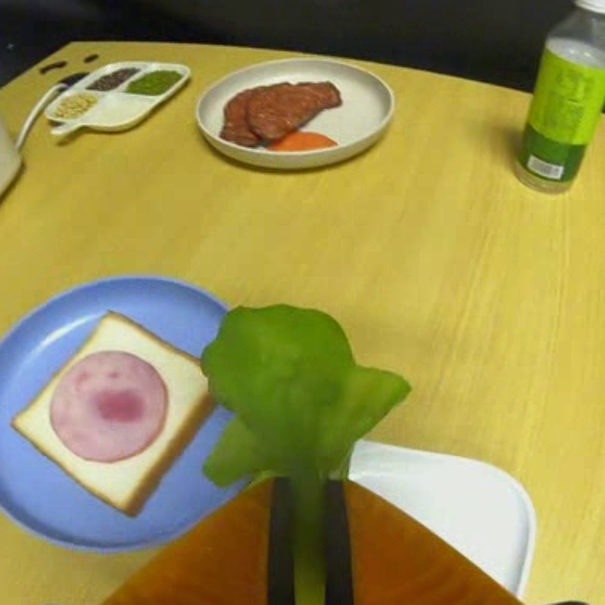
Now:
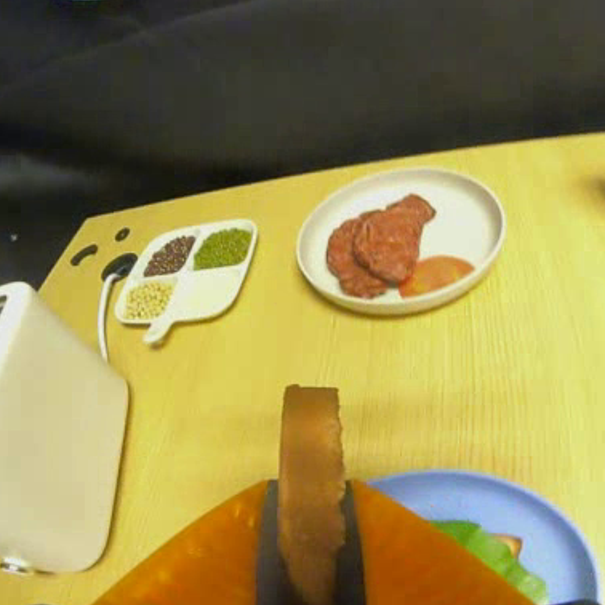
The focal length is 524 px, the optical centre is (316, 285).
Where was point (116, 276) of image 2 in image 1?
[64, 85]
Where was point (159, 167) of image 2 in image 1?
[142, 12]
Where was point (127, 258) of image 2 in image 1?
[81, 75]
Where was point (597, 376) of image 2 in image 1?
[378, 266]
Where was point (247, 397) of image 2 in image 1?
[102, 196]
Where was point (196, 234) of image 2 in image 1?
[142, 68]
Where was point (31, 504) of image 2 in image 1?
out of view
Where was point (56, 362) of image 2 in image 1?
out of view
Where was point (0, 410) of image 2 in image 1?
out of view
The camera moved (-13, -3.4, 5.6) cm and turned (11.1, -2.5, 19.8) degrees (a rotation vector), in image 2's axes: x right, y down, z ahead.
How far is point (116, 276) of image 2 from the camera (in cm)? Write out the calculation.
Same point in image 1: (64, 85)
Lens distortion: too large to triangulate
Depth by eye ≈ 57.5 cm
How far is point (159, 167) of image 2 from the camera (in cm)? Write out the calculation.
Same point in image 1: (142, 12)
Lens distortion: too large to triangulate
Depth by eye ≈ 69.2 cm
